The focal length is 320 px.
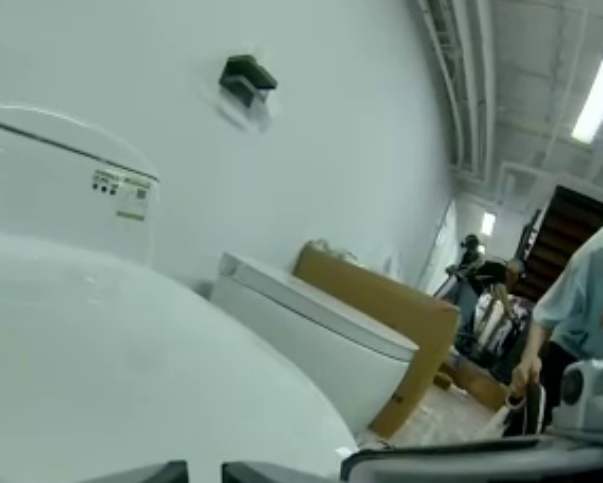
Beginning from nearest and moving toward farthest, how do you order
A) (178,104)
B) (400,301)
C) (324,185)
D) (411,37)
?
(178,104) < (400,301) < (324,185) < (411,37)

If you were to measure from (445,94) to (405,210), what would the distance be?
4.472 feet

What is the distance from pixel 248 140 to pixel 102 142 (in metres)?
0.77

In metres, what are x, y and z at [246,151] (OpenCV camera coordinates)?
(-0.195, -0.342, 1.204)

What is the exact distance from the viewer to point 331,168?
1.77 m

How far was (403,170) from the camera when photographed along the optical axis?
2799mm

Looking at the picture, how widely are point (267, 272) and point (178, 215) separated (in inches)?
13.85

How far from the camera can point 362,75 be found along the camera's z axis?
1798 mm

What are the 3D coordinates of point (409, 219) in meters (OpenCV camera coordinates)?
(1.103, -0.240, 3.403)

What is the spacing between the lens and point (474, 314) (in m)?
4.31

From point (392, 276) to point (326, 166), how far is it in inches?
67.73

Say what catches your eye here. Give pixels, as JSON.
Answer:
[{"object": "lid", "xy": [102, 359]}]

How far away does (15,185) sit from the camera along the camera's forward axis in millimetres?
352

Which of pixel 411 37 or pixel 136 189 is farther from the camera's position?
pixel 411 37

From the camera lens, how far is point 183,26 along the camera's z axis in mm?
846

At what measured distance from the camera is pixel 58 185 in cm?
41.0

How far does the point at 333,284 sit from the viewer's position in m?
1.64

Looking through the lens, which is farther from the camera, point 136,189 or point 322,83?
point 322,83
